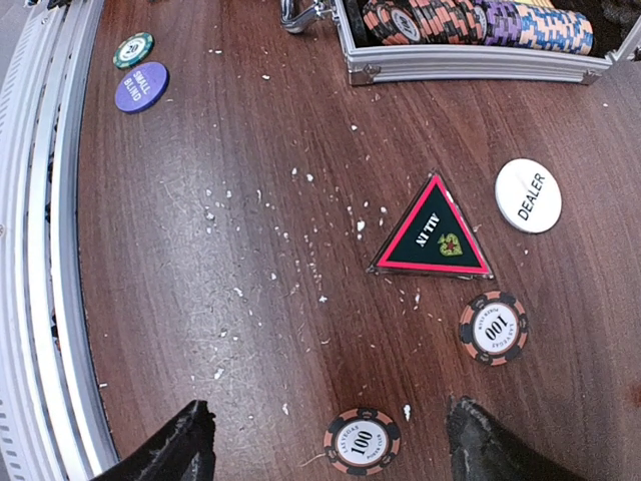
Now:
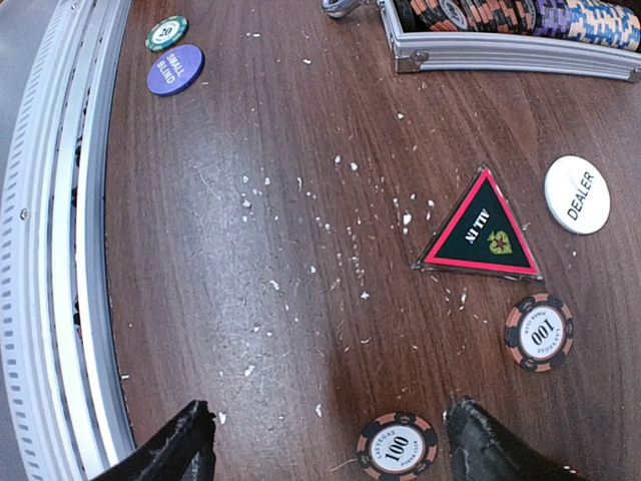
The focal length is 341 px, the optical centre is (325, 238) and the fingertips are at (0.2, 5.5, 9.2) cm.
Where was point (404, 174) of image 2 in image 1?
[357, 183]
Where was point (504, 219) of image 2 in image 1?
[454, 223]
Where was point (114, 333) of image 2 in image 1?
[91, 343]
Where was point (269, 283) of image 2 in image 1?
[234, 290]
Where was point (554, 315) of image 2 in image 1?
[507, 311]
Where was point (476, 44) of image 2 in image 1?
[428, 56]
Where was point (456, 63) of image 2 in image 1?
[408, 74]
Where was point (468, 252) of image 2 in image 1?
[420, 254]
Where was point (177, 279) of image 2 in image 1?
[148, 289]
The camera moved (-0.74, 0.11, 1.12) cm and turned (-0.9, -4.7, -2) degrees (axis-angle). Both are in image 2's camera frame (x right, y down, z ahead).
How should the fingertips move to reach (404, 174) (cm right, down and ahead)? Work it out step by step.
Same point in image 1: (357, 183)
Lens distortion: too large to triangulate
Estimated depth ≈ 17.6 cm
Right of the camera ≈ 4.2 cm
Down from the camera ≈ -3.4 cm
From the fingertips = (right, down, depth) - fingertips = (4.2, -3.4, 17.6) - (0.2, 5.5, 9.2) = (4.0, -8.9, 8.4) cm
Between the fingers? no
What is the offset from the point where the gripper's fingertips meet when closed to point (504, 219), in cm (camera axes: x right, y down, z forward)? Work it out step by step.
Same point in image 1: (454, 223)
Lens distortion: too large to triangulate
Estimated depth ≈ 15.4 cm
Right of the camera ≈ 8.9 cm
Down from the camera ≈ -0.9 cm
From the fingertips = (right, down, depth) - fingertips = (8.9, -0.9, 15.4) - (0.2, 5.5, 9.2) = (8.7, -6.4, 6.2) cm
Between the fingers? no
